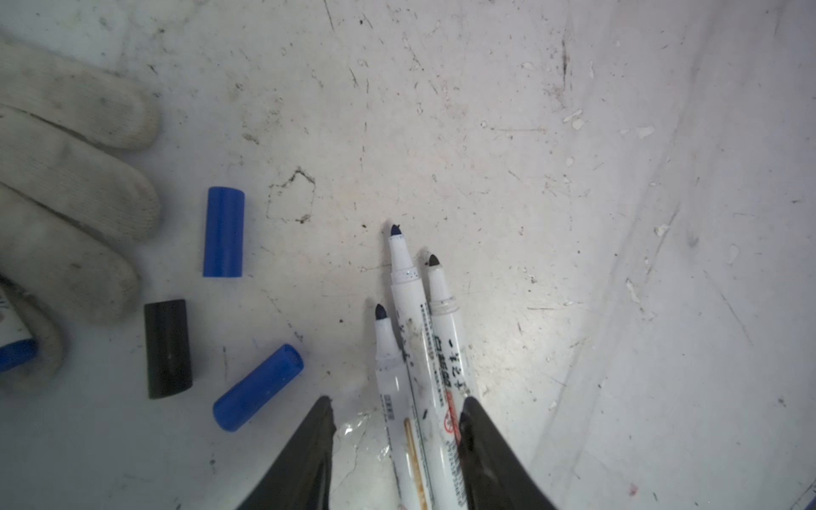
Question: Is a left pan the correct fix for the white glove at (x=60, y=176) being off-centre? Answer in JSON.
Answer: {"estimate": "yes"}

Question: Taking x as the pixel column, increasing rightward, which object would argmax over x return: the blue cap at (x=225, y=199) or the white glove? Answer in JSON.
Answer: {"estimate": "the blue cap"}

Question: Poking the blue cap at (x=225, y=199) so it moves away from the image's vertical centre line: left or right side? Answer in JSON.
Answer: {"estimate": "right"}

